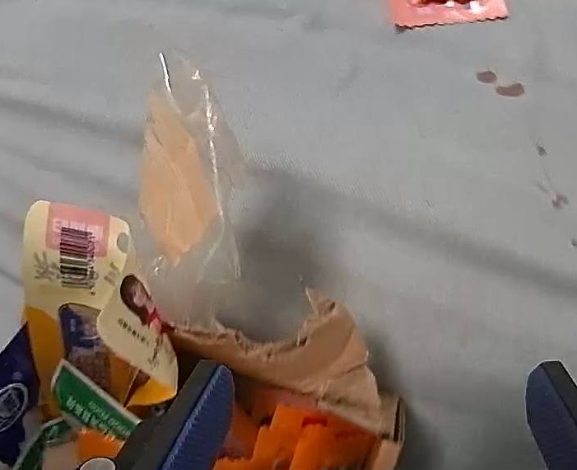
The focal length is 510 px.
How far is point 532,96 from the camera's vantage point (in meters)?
0.17

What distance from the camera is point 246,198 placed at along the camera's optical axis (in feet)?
0.66

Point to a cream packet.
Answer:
[76, 255]

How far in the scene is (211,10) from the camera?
0.21 metres

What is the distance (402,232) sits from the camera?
183 millimetres

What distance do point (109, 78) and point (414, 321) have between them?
0.17 metres

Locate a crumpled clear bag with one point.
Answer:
[188,172]

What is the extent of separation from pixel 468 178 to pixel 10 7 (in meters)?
0.27

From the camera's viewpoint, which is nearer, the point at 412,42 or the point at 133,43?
the point at 412,42

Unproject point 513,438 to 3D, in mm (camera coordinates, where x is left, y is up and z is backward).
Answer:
(-81, -76, -165)

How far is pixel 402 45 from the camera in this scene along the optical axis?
19.0cm

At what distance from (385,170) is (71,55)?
0.17m

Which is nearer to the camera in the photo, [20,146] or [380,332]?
[380,332]

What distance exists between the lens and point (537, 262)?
0.17 metres

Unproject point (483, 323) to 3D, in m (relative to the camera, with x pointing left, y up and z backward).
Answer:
(-0.070, -0.032, -0.172)

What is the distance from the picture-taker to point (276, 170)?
0.20 metres

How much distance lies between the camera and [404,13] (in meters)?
0.19

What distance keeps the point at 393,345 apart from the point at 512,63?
4.69 inches
